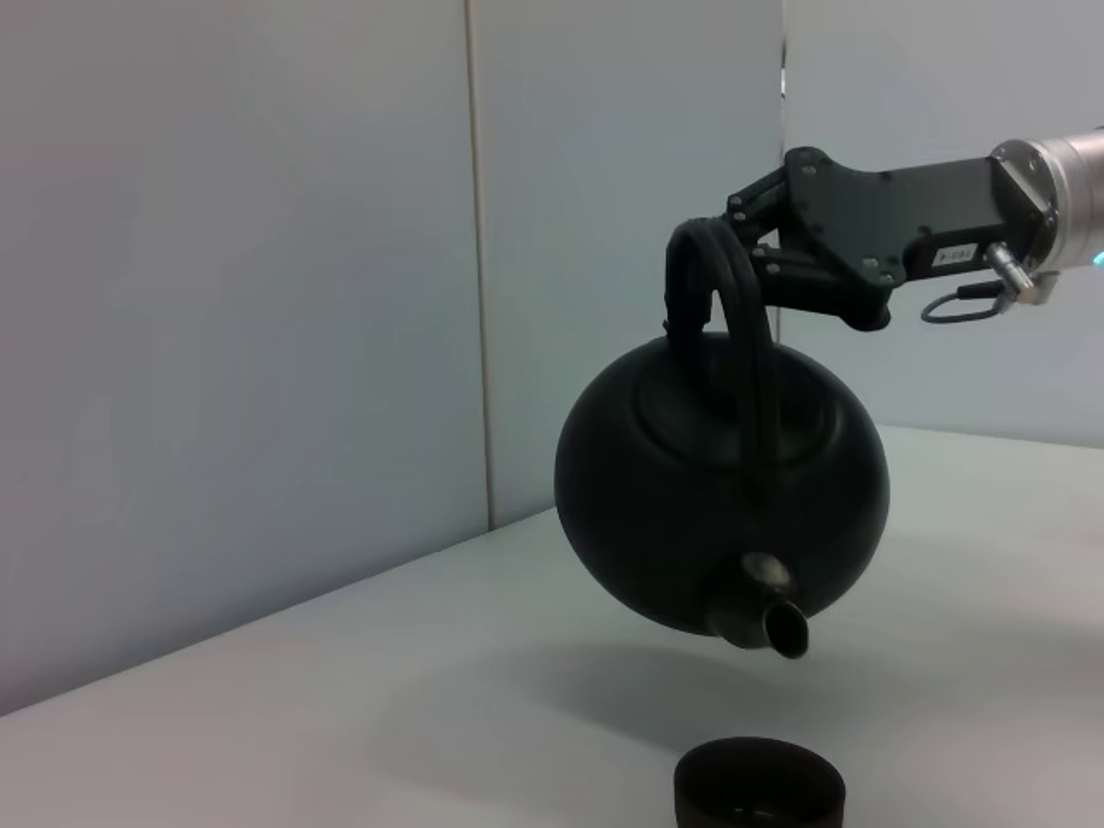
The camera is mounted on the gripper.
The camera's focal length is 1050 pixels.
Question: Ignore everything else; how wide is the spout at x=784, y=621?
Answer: about 0.012 m

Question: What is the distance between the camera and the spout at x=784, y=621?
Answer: about 0.310 m

